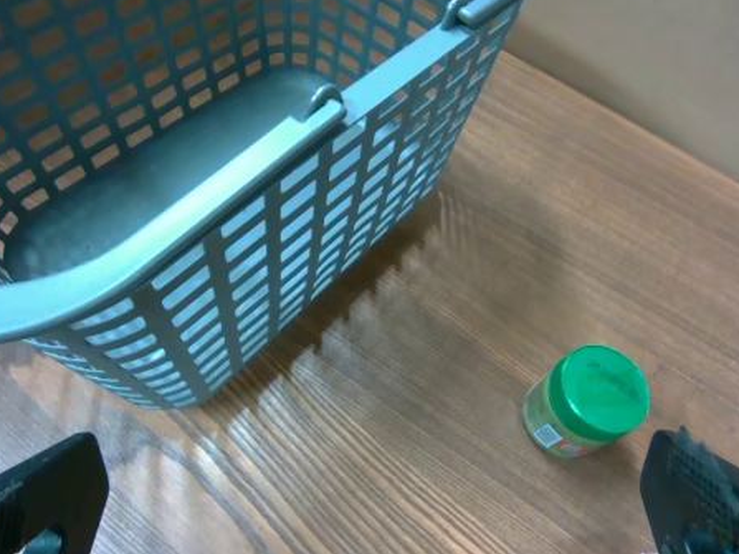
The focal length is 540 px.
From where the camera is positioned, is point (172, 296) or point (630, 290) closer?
point (172, 296)

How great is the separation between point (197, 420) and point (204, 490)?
0.053 meters

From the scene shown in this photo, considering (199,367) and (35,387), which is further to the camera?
(35,387)

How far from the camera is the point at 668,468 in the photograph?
0.284 feet

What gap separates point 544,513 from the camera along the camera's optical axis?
0.411 meters

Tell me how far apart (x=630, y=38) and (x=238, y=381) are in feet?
1.837

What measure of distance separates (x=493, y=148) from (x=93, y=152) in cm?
41.0

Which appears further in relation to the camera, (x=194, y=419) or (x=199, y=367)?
(x=194, y=419)

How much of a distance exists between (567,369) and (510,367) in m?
0.091

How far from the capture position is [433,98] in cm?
33.1

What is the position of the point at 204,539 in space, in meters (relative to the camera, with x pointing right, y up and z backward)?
(-0.117, -0.187, -0.382)

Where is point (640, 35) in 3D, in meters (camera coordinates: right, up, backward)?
(0.303, 0.270, -0.589)

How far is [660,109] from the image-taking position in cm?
62.6

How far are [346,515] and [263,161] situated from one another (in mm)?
297

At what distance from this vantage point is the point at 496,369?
1.537 feet

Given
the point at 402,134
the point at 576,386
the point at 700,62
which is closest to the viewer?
the point at 402,134

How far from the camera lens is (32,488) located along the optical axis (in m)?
0.077

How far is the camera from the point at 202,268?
0.796 ft

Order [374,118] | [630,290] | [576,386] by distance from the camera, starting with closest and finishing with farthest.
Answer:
[374,118] → [576,386] → [630,290]

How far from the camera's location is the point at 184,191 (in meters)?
0.508

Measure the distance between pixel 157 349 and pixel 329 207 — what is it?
0.122m

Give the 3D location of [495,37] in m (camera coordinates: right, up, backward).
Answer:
(0.082, 0.156, -0.345)

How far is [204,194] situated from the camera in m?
0.189
